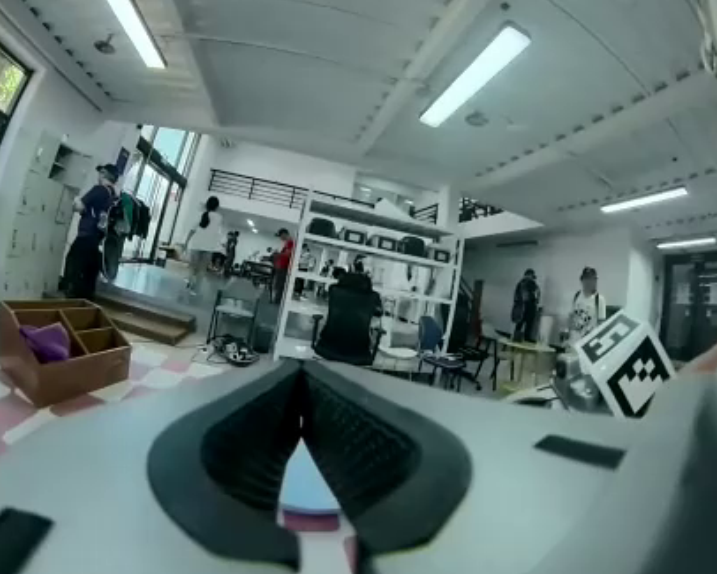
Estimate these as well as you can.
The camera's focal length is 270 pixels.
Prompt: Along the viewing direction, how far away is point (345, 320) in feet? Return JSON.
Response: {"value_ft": 8.8}

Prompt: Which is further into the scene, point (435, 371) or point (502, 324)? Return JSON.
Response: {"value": "point (502, 324)"}

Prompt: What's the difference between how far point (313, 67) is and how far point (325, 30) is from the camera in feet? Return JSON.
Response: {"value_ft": 1.5}

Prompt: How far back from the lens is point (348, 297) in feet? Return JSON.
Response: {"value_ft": 8.9}

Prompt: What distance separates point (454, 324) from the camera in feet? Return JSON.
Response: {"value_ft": 11.9}

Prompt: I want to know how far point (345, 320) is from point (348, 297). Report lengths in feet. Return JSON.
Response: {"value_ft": 0.8}

